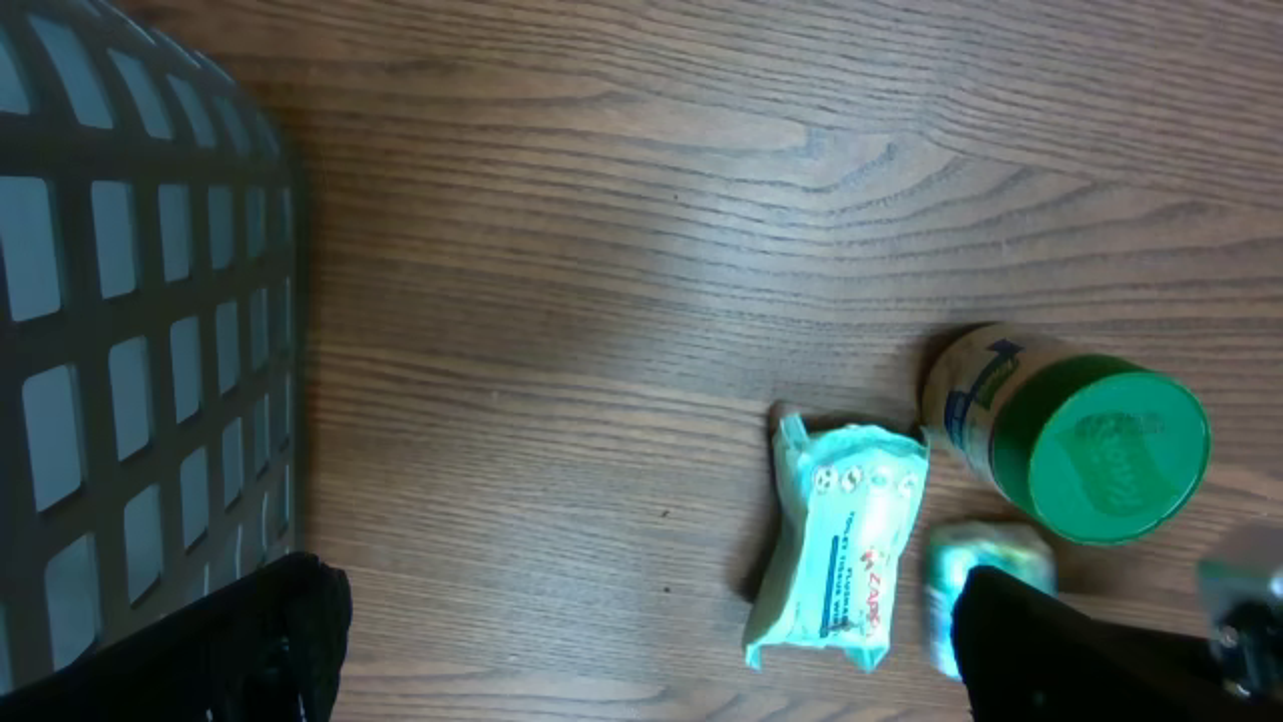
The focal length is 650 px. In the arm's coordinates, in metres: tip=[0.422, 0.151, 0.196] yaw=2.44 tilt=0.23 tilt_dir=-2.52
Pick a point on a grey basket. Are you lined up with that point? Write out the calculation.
Grey basket: pixel (149, 177)
Going straight down, the gripper lands at: (616, 333)
Offset right in the picture ≈ -0.107 m
Offset up in the picture ≈ 0.061 m
Picture right, in the arm's axes = (cos(yaw), sin(yaw)) = (cos(2.44), sin(2.44)) = (-0.764, 0.645)
Picture up, in the arm's axes = (-sin(yaw), cos(yaw)) = (-0.645, -0.764)
Move = offset right · picture right + offset up · picture up = -0.107 · (-0.764, 0.645) + 0.061 · (-0.645, -0.764) = (0.042, -0.116) m
Goal = tip + move = (0.422, 0.151) + (0.042, -0.116) = (0.464, 0.035) m
Length of the move = √(0.042² + (-0.116)²) = 0.123 m
Lined up (within 0.02 m)? 0.123 ≥ 0.02, so no
